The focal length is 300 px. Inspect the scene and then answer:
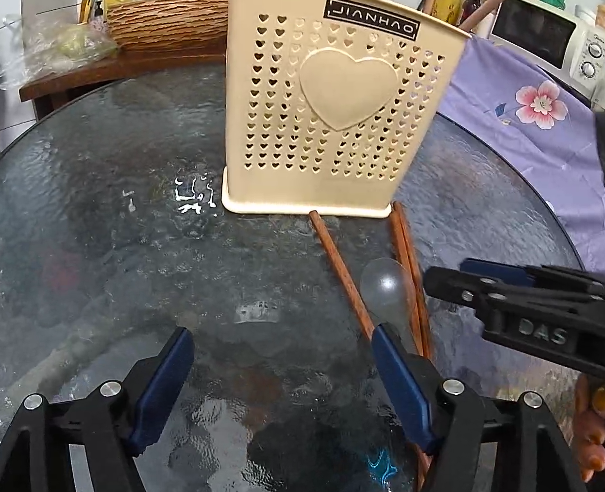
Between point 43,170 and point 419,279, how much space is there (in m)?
0.35

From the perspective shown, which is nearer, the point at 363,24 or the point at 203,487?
the point at 203,487

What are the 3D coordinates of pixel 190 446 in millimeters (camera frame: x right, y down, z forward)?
(-48, 89, 103)

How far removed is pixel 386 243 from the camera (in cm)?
21.3

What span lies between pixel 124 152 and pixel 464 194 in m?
0.36

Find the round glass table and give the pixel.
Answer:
(91, 239)

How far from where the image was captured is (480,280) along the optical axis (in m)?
0.13

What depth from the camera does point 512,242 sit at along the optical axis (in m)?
0.26

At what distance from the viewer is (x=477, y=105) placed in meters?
0.61

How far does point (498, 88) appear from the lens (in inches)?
24.96

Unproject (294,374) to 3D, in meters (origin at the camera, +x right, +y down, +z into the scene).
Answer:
(-0.003, 0.063, 0.138)

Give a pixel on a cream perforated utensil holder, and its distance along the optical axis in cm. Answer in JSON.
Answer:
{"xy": [334, 107], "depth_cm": 15.4}

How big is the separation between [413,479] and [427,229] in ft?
0.62

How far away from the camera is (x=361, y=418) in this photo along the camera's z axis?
0.415 feet

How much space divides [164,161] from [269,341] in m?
0.19

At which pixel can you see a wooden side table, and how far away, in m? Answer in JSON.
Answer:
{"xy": [115, 68], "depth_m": 0.467}

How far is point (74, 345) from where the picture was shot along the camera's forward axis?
0.12 meters

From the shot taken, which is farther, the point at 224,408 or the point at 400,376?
the point at 224,408

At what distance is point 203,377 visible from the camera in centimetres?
12.7

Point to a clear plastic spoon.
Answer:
(382, 285)

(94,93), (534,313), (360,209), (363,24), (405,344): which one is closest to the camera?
(534,313)

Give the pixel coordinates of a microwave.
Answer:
[543, 35]

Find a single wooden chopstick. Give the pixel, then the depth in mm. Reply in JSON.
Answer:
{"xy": [339, 273], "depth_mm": 178}
